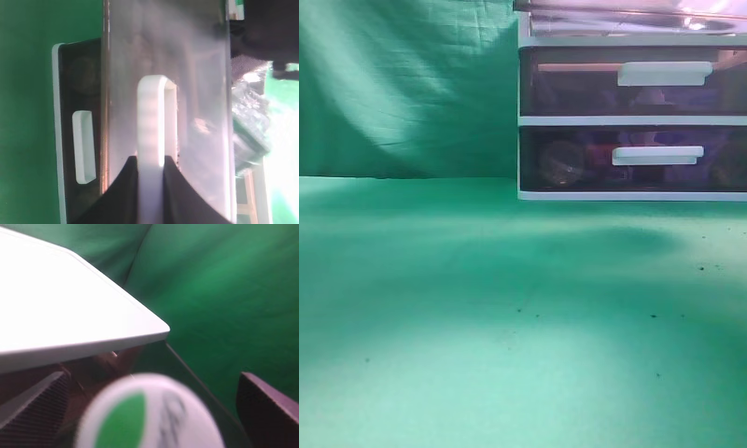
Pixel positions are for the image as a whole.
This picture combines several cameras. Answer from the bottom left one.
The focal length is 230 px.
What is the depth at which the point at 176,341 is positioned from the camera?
0.49 m

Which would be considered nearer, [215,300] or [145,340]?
[145,340]

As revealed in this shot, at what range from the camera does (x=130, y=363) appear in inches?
11.98

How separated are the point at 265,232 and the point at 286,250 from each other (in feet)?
0.15

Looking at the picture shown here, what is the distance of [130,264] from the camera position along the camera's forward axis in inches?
19.88

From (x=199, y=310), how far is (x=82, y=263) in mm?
232

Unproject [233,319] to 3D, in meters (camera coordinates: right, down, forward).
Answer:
(0.154, -0.016, 0.425)

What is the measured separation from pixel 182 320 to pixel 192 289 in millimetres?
65

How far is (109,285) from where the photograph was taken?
36.3 centimetres

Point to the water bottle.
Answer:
[139, 420]

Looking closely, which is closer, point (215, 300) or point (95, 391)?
point (95, 391)

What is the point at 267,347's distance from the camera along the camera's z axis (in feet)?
1.33

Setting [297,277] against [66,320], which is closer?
[66,320]

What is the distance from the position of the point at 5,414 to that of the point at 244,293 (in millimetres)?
406

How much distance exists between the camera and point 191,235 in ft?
1.43

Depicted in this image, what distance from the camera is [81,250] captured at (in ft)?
1.39

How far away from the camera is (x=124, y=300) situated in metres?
0.34

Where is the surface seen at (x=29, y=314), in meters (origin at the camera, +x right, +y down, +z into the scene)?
(-0.088, -0.010, 0.170)
